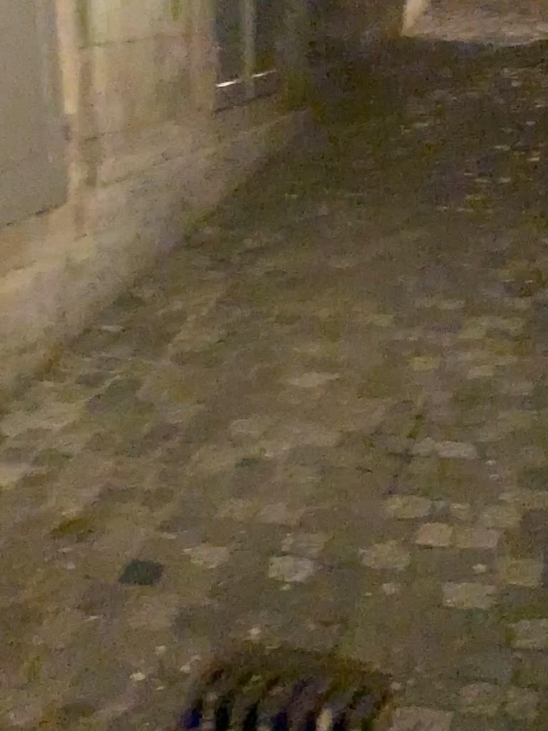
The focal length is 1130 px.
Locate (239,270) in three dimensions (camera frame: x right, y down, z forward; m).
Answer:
(-0.13, -0.36, 4.30)

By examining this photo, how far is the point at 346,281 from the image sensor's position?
4199 millimetres

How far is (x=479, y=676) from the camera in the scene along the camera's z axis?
2.16 meters

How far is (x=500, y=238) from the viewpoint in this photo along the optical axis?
4.59m

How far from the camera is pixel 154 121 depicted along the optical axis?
443 centimetres

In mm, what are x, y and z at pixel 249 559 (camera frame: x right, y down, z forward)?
(-55, 436, 2570)

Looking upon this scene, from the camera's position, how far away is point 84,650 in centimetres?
227

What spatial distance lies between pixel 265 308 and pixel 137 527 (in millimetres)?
1437

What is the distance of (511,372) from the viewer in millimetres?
3426

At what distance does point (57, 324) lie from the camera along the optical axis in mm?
3670

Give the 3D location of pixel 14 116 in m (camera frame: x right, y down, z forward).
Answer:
(-0.76, -0.73, 3.29)

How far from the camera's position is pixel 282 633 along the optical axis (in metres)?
2.33

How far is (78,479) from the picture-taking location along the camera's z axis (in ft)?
9.45
